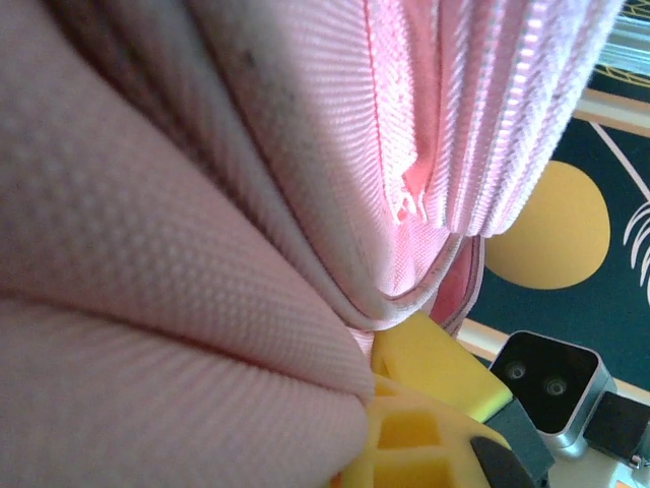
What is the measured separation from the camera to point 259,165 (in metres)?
0.056

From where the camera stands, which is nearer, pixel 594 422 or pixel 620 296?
pixel 594 422

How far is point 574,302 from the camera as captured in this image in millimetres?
530

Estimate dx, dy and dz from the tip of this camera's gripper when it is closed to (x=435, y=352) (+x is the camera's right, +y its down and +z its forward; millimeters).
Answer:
(30, -4, 20)

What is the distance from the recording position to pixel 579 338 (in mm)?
525

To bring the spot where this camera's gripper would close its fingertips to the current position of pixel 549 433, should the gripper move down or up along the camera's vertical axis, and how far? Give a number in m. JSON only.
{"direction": "down", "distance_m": 0.039}

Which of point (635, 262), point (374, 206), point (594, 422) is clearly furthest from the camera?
point (635, 262)

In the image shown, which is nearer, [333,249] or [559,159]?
[333,249]

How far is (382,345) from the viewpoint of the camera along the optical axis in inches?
4.50

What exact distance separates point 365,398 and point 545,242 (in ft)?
1.819

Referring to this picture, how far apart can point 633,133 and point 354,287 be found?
24.65 inches

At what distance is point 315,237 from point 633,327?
0.609m

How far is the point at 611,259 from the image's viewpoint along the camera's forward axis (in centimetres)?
52.4

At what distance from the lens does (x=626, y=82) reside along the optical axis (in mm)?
532

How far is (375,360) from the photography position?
0.376 ft

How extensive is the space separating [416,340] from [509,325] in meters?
0.492

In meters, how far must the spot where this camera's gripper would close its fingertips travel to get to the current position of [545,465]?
0.077

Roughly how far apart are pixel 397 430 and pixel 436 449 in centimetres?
1.2

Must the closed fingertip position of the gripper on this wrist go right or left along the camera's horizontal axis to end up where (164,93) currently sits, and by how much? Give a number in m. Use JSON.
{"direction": "left", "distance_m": 0.020}

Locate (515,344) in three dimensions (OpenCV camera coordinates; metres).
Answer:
(0.091, 0.046, 0.188)

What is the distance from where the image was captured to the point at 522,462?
4.47 inches

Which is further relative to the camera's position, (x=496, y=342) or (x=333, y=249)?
(x=496, y=342)

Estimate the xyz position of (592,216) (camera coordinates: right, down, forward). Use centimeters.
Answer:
(36.1, -4.1, 53.3)

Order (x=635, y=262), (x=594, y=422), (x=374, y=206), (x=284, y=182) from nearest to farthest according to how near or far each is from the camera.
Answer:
1. (x=284, y=182)
2. (x=374, y=206)
3. (x=594, y=422)
4. (x=635, y=262)

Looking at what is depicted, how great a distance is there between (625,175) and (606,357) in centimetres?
24.0

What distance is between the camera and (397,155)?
87 millimetres

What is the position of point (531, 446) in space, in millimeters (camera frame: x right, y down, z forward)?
(60, 58, 115)
